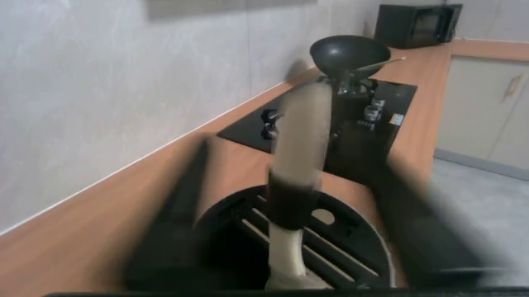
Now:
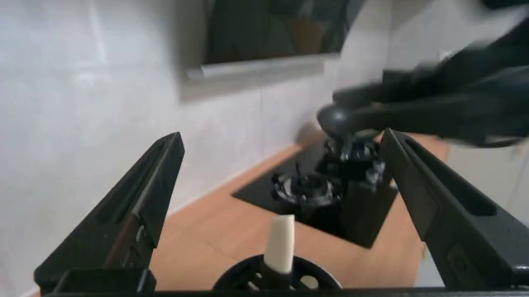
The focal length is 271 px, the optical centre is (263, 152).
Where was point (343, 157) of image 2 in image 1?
[341, 93]
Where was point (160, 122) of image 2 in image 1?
[125, 44]
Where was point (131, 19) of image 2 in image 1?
out of view
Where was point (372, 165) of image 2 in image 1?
[370, 102]
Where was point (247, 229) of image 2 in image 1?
[237, 170]
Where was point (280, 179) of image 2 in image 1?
[271, 118]
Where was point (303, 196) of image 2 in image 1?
hidden
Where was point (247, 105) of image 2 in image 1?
[231, 31]
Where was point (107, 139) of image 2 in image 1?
[53, 61]
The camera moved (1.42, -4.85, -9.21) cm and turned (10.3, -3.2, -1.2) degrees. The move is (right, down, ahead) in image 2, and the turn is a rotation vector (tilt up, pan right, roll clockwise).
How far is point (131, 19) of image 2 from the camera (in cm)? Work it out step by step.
In image 1: out of view, so can't triangulate
Depth: about 57.2 cm
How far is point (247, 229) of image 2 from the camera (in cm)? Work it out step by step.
In image 1: (237, 170)
Lens distortion: small
With the camera's turn undone = (237, 170) rotated by (-10.3, 3.2, 1.2) degrees = (251, 219)
Disparity in y = 219 - 229 = -10 px
Pixels from centre = 219 - 152 = 67 px
Depth = (focal length * move down - pixels from centre * move ahead) / disparity = (271 * (-4.85) - 67 * (-9.21)) / (-10) = (-1314.35 - (-617.07)) / (-10) = -697.28 / (-10) = 69.7 cm
